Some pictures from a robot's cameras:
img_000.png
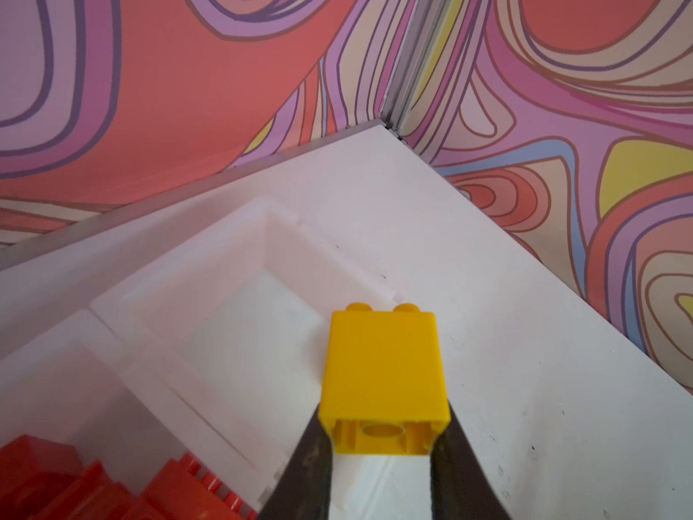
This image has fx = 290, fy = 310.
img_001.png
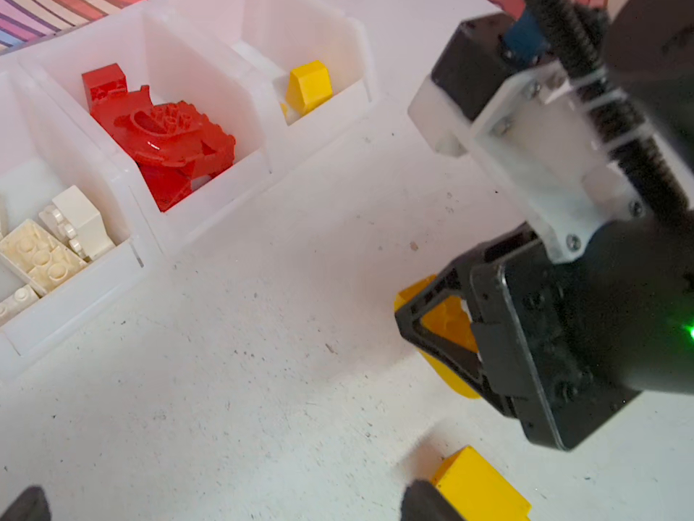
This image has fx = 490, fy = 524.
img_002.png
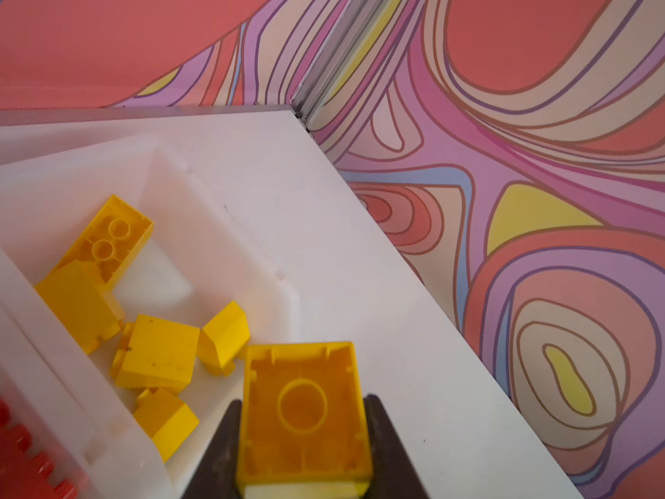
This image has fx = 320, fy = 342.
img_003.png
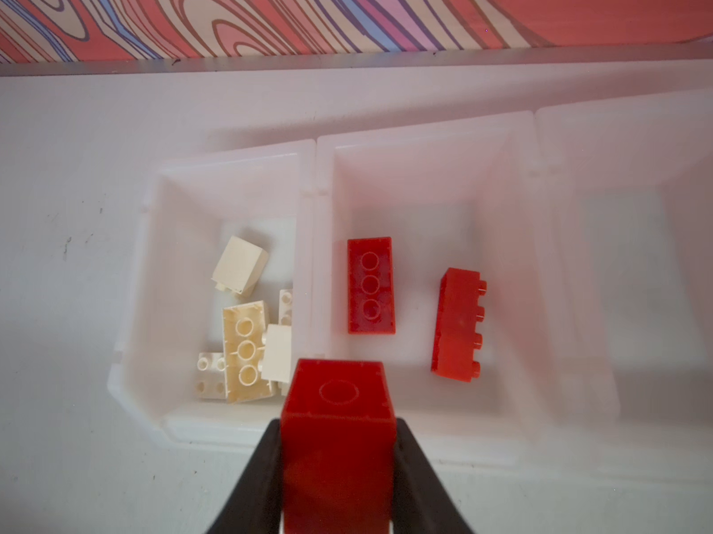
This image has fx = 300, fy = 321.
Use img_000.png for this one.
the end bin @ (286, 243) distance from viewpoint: 23.1 centimetres
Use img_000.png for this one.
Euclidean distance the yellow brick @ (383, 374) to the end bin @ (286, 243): 17.0 centimetres
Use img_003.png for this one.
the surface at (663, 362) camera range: 20.4 centimetres
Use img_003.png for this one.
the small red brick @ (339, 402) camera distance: 8.7 centimetres
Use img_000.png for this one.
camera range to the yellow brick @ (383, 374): 7.6 centimetres
